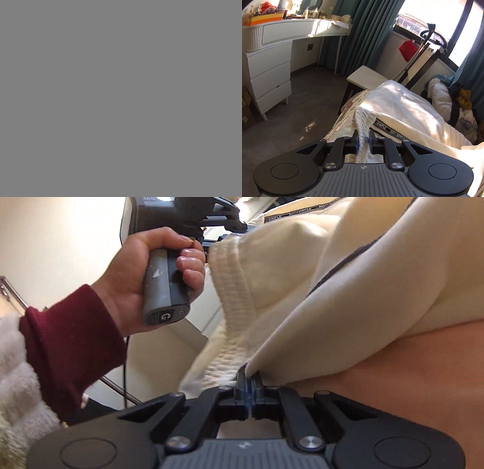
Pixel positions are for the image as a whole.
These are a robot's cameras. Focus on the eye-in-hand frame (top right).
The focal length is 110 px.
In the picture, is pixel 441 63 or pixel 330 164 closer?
pixel 330 164

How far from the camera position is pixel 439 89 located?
89.2 cm

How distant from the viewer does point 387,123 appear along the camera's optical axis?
23.7 centimetres

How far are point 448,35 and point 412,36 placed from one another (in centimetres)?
56.0

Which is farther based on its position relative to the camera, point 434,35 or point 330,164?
point 434,35

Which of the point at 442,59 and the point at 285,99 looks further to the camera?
the point at 442,59

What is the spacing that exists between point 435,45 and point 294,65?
1.492 m

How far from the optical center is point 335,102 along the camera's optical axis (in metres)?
1.181

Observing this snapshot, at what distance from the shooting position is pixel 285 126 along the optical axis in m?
0.766

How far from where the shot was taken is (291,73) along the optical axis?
1189 mm

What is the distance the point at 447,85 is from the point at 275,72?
158.0 cm

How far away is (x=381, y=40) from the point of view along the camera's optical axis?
3.755ft

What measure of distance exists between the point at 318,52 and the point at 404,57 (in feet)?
3.901

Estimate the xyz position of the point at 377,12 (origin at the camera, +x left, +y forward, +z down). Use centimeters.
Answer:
(-16.1, 97.2, -108.2)

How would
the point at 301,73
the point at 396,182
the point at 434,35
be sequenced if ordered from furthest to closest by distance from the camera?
the point at 301,73 > the point at 434,35 > the point at 396,182

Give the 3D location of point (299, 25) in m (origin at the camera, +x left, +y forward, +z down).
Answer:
(0.448, 0.536, -0.552)

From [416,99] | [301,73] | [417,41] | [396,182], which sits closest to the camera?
[396,182]

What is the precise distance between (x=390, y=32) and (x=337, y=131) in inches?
51.78

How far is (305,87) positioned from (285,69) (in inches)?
20.12

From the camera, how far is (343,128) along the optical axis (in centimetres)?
24.0

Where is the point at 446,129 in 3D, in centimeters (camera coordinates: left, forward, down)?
(-33.7, 36.1, 9.6)

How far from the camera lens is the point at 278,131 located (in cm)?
70.2

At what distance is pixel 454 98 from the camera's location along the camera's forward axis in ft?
2.886
